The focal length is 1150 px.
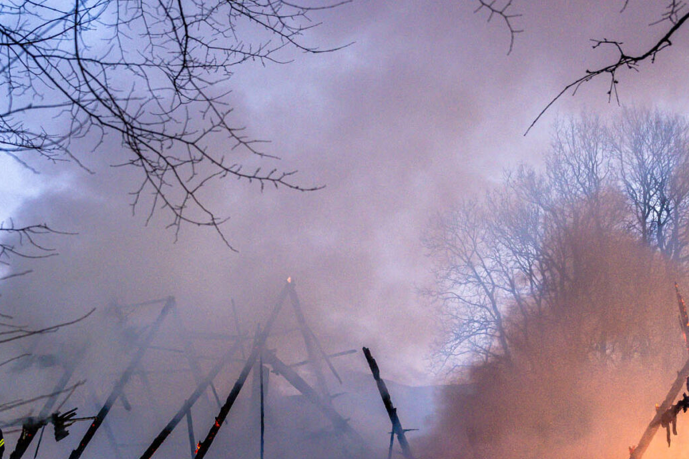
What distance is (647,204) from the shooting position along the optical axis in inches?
1032

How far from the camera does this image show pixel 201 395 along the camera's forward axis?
25.1 meters

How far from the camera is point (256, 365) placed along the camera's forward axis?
25.2 metres

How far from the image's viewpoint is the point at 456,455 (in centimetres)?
2343

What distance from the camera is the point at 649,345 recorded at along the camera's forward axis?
996 inches

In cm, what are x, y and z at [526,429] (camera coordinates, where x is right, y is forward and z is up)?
(374, 2346, -413)

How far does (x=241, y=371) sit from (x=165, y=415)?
249cm

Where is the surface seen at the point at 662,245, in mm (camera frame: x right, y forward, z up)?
(7110, 26074, -391)

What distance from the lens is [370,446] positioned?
24.5m

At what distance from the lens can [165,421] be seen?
86.7 ft

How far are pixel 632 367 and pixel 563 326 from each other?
1730mm

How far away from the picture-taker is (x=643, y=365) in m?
25.3

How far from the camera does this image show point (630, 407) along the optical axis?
2336 centimetres

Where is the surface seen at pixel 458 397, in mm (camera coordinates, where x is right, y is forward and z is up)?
(2506, 25013, -3687)

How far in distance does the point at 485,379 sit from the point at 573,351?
2.11 m
